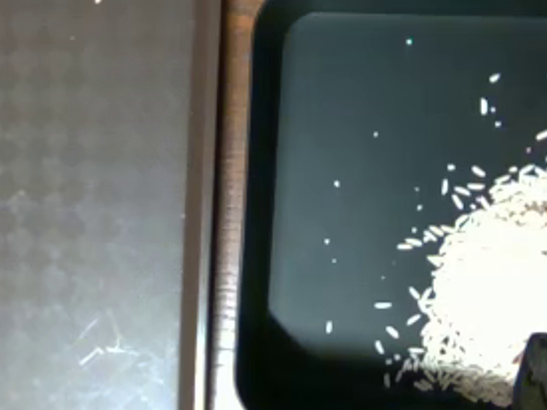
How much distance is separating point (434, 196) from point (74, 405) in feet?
0.649

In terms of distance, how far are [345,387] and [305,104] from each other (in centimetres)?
12.9

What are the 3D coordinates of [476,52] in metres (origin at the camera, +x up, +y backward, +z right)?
(0.065, -0.280, 0.084)

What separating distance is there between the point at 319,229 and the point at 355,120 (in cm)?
5.1

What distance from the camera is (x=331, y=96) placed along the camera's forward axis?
28.7 cm

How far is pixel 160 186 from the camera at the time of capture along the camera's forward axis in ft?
0.978

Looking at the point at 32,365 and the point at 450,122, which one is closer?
the point at 450,122

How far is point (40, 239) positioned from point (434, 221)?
18.3 cm

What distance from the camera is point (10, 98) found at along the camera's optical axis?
0.974 ft

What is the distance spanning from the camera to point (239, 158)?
0.294 meters

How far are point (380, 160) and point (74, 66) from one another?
0.482 ft

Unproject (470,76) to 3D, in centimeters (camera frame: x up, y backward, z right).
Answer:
(5.5, -28.2, 8.2)

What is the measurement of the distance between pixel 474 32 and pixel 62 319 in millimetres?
229

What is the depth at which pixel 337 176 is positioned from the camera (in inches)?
11.50

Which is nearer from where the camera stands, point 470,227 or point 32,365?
point 470,227

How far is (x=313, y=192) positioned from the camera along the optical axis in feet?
0.965

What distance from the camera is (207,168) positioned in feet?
0.968

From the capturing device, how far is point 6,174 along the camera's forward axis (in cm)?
30.2

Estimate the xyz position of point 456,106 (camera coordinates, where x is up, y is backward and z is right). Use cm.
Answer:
(4.2, -28.4, 7.7)

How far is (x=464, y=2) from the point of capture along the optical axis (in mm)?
274
